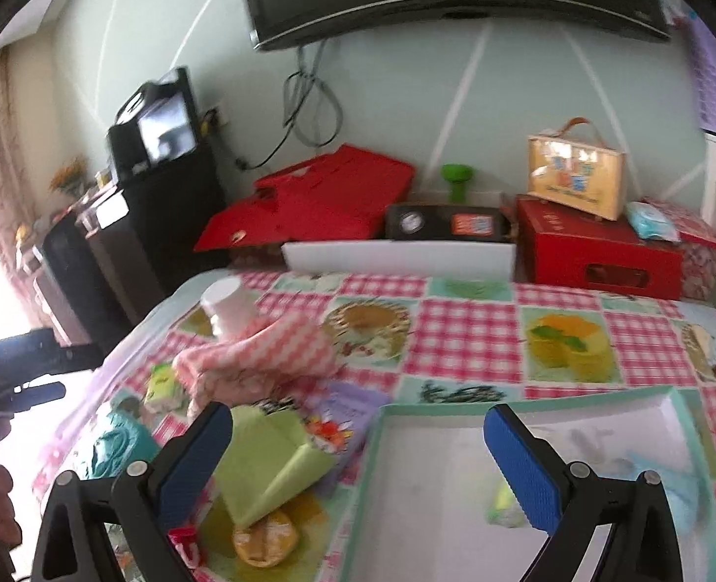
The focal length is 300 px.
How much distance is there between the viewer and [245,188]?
2.837 feet

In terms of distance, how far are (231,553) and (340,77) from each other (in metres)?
0.851

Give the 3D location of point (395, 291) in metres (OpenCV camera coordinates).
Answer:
(0.049, 0.000, 0.399)

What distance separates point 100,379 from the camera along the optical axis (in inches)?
13.25

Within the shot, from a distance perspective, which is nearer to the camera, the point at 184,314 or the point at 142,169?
the point at 184,314

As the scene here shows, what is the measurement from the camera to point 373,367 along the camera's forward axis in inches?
11.68

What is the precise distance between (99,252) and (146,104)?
0.469m

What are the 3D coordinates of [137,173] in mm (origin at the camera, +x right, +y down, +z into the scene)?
(-534, -300, 556)

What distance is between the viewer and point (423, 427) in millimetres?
222

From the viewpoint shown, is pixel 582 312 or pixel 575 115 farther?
pixel 575 115

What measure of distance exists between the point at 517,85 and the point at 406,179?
1.140ft

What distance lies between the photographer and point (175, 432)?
0.838 feet

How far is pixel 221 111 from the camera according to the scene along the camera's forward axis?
0.742 meters

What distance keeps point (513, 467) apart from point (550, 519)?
25 millimetres

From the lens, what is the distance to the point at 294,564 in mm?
141

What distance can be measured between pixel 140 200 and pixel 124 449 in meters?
0.640

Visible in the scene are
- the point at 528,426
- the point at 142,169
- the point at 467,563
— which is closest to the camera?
the point at 467,563

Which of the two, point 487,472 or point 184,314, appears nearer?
point 487,472

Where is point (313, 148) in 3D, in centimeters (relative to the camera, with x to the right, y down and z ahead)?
(-11.5, -37.7, 72.7)

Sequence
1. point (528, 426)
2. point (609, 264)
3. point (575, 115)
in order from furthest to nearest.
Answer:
point (575, 115) > point (609, 264) > point (528, 426)

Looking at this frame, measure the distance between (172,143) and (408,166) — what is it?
2.288ft

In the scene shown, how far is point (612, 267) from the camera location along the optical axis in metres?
0.364

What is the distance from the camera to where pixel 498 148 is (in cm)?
57.3
